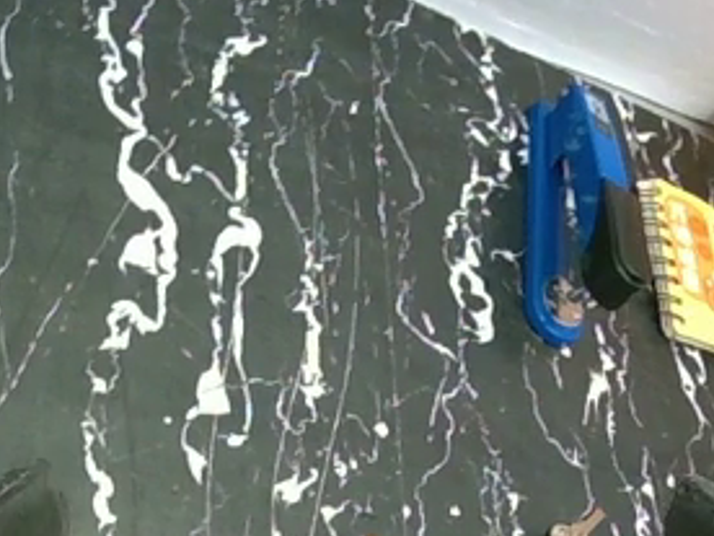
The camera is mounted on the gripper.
Q1. What's the range from the camera to the point at (x=122, y=211)?
A) 22 cm
B) 40 cm
C) 74 cm
D) 12 cm
A1. B

Q2. Depth estimate for the point at (x=200, y=293), please.
A) 9 cm
B) 19 cm
C) 89 cm
D) 41 cm
A2. D

Q3. What's the distance from my viewpoint to the point at (x=459, y=327)?
A) 192 cm
B) 77 cm
C) 121 cm
D) 48 cm
A3. D

Q4. Please tell me the depth of the point at (x=306, y=387) as seen from the camera.
A) 42 cm
B) 24 cm
A4. A

Q5. Is it the case that the point at (x=552, y=122) is closer to the camera than the point at (x=632, y=513)?
A) No
B) Yes
A5. A

Q6. Find the depth of the point at (x=492, y=234).
A) 53 cm
B) 103 cm
C) 14 cm
D) 27 cm
A6. A

Q7. Find the distance between the point at (x=552, y=122) and the point at (x=632, y=513).
A) 46 cm
B) 32 cm
C) 15 cm
D) 22 cm
A7. D

Q8. how far is it the point at (x=122, y=211) to the point at (x=459, y=327)
A) 17 cm
B) 35 cm
A8. A

